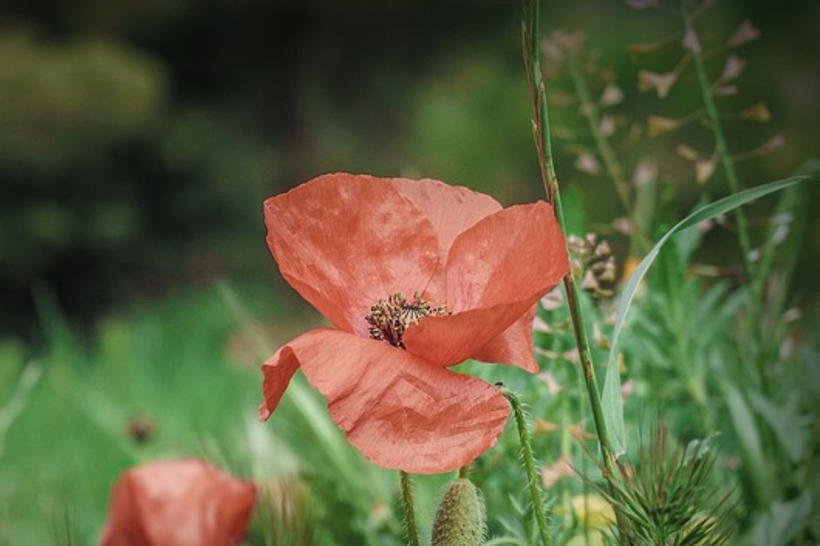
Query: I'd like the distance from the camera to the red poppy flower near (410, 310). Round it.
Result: About 30cm
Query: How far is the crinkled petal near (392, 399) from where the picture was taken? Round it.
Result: About 27cm
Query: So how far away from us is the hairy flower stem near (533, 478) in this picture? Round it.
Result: About 27cm
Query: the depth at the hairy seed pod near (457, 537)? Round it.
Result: About 27cm
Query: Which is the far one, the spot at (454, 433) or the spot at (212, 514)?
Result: The spot at (212, 514)
